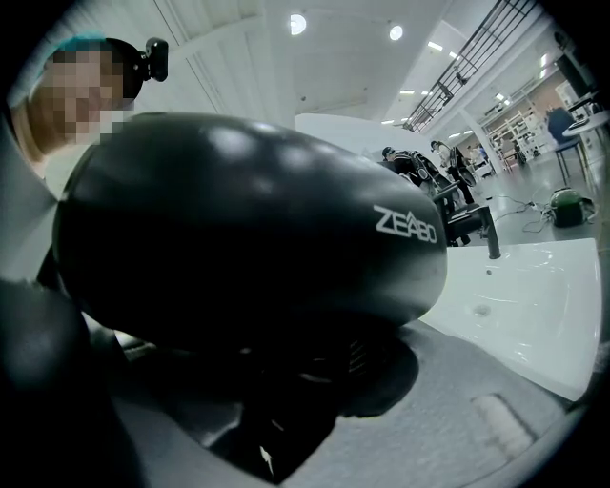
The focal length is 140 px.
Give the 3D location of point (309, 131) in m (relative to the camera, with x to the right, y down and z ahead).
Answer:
(0.078, -2.210, 2.557)

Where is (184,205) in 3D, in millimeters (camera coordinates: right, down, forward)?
(-45, -12, 43)

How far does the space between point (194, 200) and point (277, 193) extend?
3.2cm

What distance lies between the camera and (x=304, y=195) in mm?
58

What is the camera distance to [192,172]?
4.5 centimetres

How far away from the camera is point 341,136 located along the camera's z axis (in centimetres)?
257.5

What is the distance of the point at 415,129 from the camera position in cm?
430.3

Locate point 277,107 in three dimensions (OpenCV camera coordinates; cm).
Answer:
(-33.1, -157.9, 135.8)

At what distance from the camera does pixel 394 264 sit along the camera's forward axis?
0.066 m

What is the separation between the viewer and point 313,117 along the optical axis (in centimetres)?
269.5

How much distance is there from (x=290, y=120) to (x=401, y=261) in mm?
2127

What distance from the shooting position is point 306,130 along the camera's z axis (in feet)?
8.385

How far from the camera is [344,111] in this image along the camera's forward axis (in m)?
4.588

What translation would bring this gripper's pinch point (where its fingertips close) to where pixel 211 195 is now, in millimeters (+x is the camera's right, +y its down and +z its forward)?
(-28, -69, -60)

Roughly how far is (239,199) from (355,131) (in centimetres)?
369.2

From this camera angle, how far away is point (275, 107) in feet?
4.445

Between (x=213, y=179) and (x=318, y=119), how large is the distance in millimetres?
3760

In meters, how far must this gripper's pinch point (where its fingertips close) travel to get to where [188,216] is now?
0.095

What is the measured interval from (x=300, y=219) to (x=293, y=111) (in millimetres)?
2096
